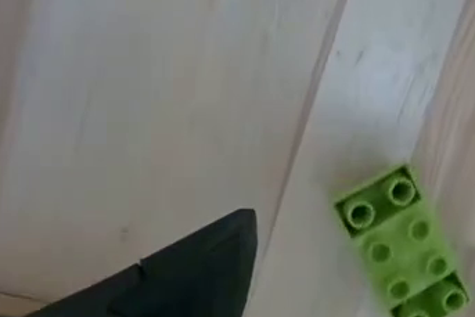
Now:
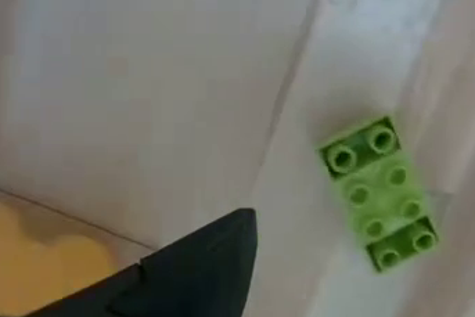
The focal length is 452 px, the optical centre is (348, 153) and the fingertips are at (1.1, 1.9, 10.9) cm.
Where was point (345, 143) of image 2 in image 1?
[362, 196]
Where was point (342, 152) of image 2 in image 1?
[359, 206]
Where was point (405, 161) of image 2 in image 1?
[426, 213]
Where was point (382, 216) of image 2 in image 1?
[407, 275]
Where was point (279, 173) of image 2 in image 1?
[290, 234]
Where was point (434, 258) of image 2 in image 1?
out of view
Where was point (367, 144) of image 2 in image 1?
[385, 196]
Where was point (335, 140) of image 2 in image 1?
[352, 193]
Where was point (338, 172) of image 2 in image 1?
[356, 228]
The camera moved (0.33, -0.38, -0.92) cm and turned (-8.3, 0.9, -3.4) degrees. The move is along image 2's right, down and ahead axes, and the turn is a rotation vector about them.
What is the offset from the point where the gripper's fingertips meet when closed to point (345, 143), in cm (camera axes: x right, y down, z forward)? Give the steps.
Match in image 1: (362, 196)
Lens distortion: small
Corrected for the turn = (362, 196) rotated by (8.3, -0.9, 3.4) degrees = (354, 131)
Disparity in y = 131 − 143 = -12 px
Pixels from centre = 131 − 153 = -22 px
Depth = (focal length × move down − pixels from centre × move ahead) / disparity = (452 × (-0.38) − (-22) × (-0.92)) / (-12) = (-171.76 − 20.24) / (-12) = -192 / (-12) = 16.0 cm
Right of the camera = (x − centre x) × depth / focal length = (345 − 348) × 16.0 / 452 = -0.1 cm
Down from the camera = (y − centre y) × depth / focal length = (143 − 153) × 16.0 / 452 = -0.4 cm
From the fingertips = (right, down, depth) − fingertips = (-0.1, -0.4, 16.0) − (1.1, 1.9, 10.9) = (-1.2, -2.3, 5.1) cm
Would closing now pinch that exact spot? no
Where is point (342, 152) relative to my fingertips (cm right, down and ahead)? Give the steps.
Match in image 1: (359, 206)
Lens distortion: small
Corrected for the turn = (359, 206) rotated by (8.3, -0.9, 3.4) degrees = (351, 141)
Disparity in y = 141 − 152 = -11 px
Pixels from centre = 141 − 153 = -12 px
Depth = (focal length × move down − pixels from centre × move ahead) / disparity = (452 × (-0.38) − (-12) × (-0.92)) / (-11) = (-171.76 − 11.04) / (-11) = -182.8 / (-11) = 16.6 cm
Right of the camera = (x − centre x) × depth / focal length = (342 − 348) × 16.6 / 452 = -0.2 cm
Down from the camera = (y − centre y) × depth / focal length = (152 − 153) × 16.6 / 452 = 0.0 cm
From the fingertips = (right, down, depth) − fingertips = (-0.2, 0.0, 16.6) − (1.1, 1.9, 10.9) = (-1.3, -1.9, 5.7) cm
Would closing now pinch that exact spot? no
